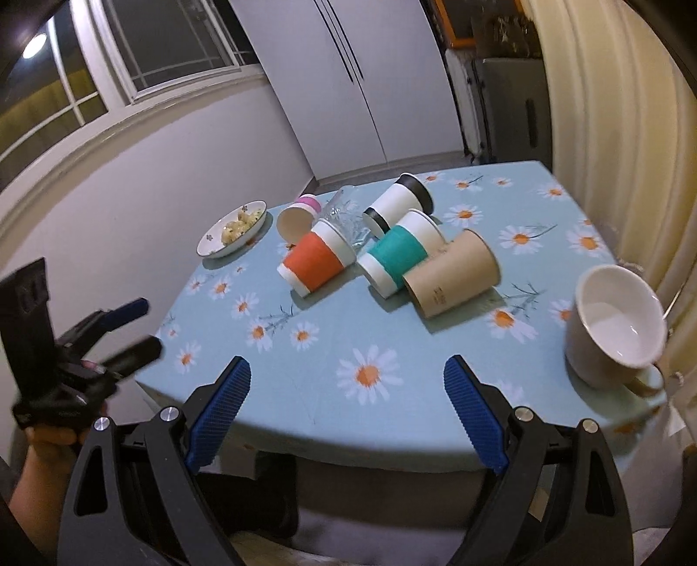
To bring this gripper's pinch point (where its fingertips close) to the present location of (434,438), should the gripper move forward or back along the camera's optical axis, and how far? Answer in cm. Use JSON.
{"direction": "forward", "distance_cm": 6.1}

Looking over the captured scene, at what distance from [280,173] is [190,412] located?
154.1 cm

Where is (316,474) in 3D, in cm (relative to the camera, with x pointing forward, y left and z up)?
(56.1, 7.3, -47.3)

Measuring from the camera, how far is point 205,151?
35.26 inches

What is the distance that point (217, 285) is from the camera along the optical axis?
48.9 cm

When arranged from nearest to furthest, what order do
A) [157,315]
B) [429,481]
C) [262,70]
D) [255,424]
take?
[255,424]
[429,481]
[157,315]
[262,70]

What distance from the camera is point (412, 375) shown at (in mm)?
239

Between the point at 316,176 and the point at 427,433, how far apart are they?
1.783 meters

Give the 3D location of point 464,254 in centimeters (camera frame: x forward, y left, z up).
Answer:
(23.7, -11.3, 3.4)

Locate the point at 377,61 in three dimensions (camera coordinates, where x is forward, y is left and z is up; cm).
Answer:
(106.1, -17.4, 125.2)

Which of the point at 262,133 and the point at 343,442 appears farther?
the point at 262,133

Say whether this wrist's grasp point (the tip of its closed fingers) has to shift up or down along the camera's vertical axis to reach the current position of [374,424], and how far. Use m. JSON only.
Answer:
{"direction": "down", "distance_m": 0.085}

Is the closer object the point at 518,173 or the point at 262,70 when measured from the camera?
the point at 518,173

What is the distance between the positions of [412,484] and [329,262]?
52.2 cm

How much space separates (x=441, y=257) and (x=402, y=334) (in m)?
0.089

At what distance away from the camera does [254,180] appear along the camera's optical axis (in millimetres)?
1194

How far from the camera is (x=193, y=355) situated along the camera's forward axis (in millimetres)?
372

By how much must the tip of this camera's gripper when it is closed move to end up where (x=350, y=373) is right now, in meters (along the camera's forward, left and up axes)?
(0.136, -0.004, -0.050)

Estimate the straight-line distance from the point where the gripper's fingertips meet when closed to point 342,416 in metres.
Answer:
0.135

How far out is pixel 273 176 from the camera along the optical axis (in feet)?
4.381

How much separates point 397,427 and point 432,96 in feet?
5.246

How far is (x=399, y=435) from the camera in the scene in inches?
8.00

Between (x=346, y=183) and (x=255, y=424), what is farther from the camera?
(x=346, y=183)

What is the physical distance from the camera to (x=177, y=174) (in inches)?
30.48

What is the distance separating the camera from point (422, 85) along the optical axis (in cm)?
112.5

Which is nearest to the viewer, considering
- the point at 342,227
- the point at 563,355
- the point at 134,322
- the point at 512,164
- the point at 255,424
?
the point at 563,355

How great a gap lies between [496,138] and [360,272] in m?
1.001
